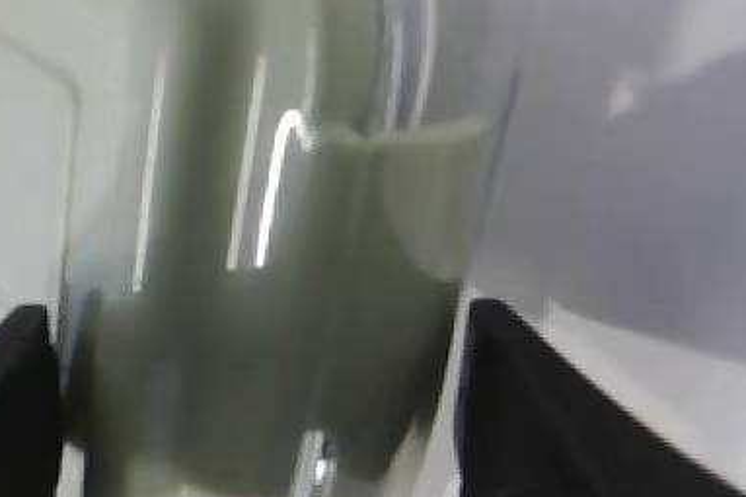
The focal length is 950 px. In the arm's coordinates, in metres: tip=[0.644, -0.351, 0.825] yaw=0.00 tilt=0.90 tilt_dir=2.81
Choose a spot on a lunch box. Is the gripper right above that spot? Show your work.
Lunch box: pixel (203, 166)
Going straight down, the gripper lands at: (254, 368)
Error right in the image ≈ 0.013 m (measured in the arm's xy plane; from this camera angle, the point appears left of the landing spot)
Error up in the image ≈ 0.030 m
Image right, in the arm's axes = (cos(yaw), sin(yaw)) = (cos(0.00), sin(0.00)) = (1.000, 0.000)
Image up, in the arm's axes = (-sin(yaw), cos(yaw)) = (0.000, 1.000)
Move = error right · image right + error up · image up = 0.013 · (1.000, 0.000) + 0.030 · (0.000, 1.000) = (0.013, 0.030) m
Goal = tip + move = (0.644, -0.351) + (0.013, 0.030) = (0.657, -0.321) m
Length of the move = √(0.013² + 0.030²) = 0.033 m
Lined up (within 0.02 m)? 0.033 ≥ 0.02, so no
